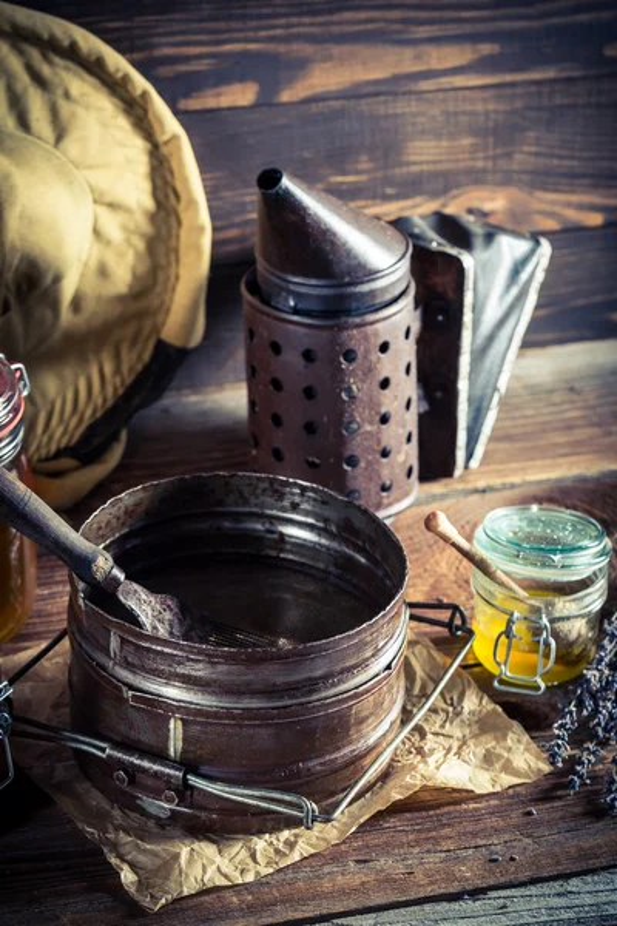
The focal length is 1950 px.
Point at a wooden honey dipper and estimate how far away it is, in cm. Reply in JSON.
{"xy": [469, 553], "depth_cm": 115.0}
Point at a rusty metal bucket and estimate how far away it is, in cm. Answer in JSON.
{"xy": [242, 690], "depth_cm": 100.1}
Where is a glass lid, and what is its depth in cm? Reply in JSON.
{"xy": [542, 539], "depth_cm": 119.4}
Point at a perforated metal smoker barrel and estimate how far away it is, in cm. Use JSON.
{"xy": [332, 344], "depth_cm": 121.9}
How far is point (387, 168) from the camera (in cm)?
142.7
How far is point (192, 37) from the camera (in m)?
1.341
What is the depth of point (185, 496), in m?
1.147
